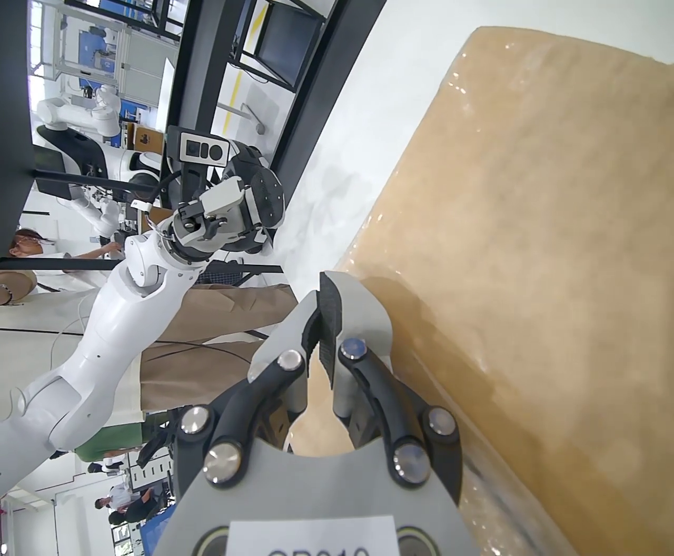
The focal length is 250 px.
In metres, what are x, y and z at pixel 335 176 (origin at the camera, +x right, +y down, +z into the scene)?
(0.014, -0.154, 0.387)

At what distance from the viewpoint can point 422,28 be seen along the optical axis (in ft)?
0.875

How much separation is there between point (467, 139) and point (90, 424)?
1.929 feet

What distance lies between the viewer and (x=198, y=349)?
69.5 cm

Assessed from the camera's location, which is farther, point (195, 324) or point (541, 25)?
point (195, 324)

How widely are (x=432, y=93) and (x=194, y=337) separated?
0.714 m

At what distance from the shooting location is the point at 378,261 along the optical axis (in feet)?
0.348

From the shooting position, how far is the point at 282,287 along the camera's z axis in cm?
87.4

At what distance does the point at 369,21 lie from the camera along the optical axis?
53.7 centimetres

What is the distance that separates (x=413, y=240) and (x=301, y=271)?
1.212ft

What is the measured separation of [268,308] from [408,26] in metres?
0.695

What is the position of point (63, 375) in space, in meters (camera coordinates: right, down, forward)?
(-0.405, 0.150, 0.379)

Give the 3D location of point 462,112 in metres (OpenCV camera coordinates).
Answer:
(0.046, -0.056, 0.082)

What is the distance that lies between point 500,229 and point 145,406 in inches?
32.99

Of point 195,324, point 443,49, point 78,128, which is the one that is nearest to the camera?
point 443,49

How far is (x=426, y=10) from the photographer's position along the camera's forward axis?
260 mm

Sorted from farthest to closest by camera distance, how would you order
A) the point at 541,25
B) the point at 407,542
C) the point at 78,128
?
the point at 78,128
the point at 541,25
the point at 407,542

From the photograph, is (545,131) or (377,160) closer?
(545,131)

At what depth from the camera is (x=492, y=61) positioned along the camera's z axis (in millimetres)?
75

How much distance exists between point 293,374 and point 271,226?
0.722 feet

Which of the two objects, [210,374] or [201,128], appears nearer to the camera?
[201,128]

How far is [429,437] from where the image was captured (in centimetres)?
6.4

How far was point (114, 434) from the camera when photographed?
1.828 m
